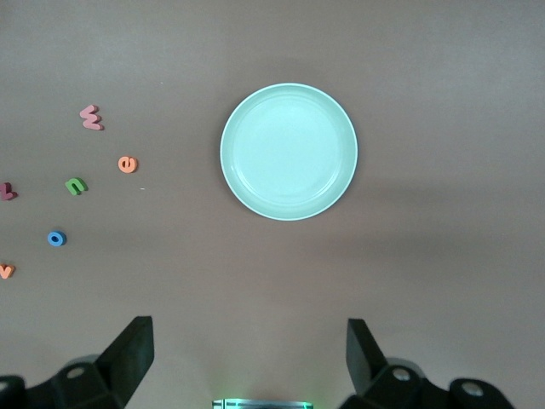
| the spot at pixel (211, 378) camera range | 62 centimetres. |
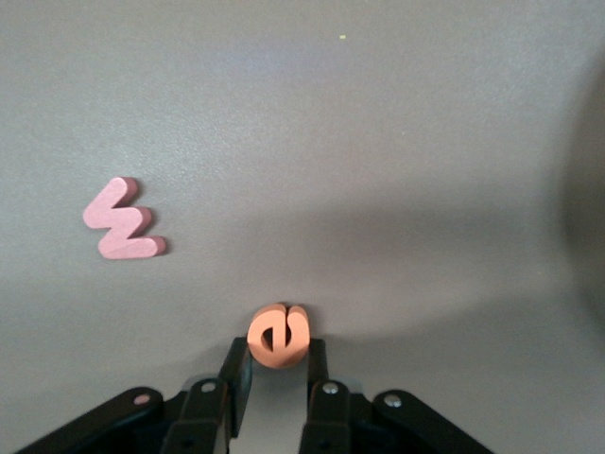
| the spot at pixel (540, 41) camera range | 14 centimetres. |
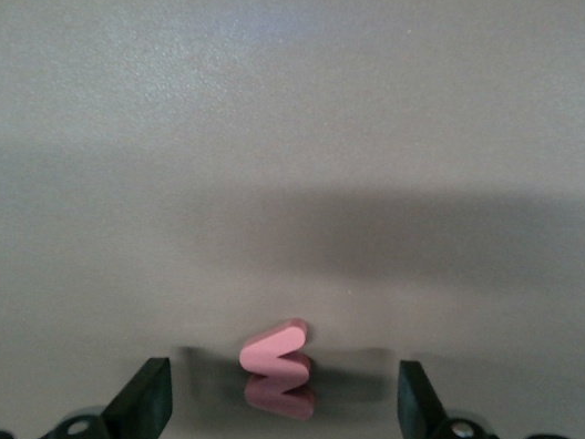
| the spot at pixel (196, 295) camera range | 16 centimetres. |
